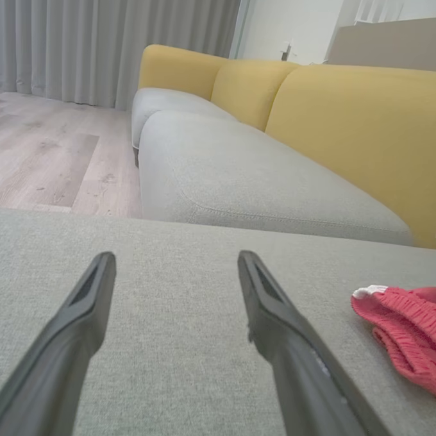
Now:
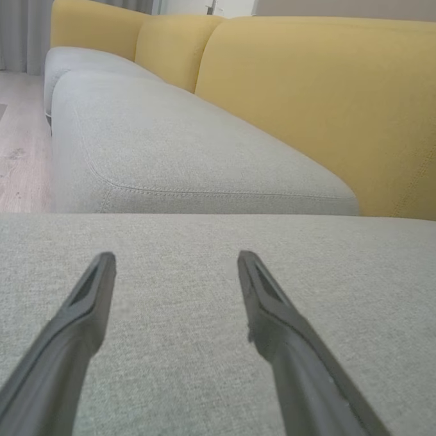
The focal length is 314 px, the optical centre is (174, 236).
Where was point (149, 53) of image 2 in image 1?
[224, 94]
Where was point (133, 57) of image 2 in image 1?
[210, 97]
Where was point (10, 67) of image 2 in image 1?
[101, 103]
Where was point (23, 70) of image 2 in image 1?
[112, 106]
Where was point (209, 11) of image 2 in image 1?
[283, 56]
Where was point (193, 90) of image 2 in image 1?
[264, 129]
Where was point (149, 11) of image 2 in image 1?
[226, 54]
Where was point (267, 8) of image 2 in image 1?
[340, 54]
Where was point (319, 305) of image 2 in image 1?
[342, 288]
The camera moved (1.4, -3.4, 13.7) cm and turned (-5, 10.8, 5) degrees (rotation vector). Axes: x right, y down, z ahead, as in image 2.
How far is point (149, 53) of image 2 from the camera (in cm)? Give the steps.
In image 1: (224, 94)
Lens distortion: small
With the camera's turn undone = (224, 94) rotated by (5, -10.8, -5) degrees = (151, 60)
Parallax in y = 60 - 53 = 7 px, too small to triangulate
Depth by eye ~ 204.6 cm
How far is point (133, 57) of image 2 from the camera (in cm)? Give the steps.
In image 1: (210, 97)
Lens distortion: small
With the camera's turn undone = (210, 97) rotated by (5, -10.8, -5) degrees = (137, 63)
Parallax in y = 63 - 57 = 6 px, too small to triangulate
Depth by eye ~ 235.8 cm
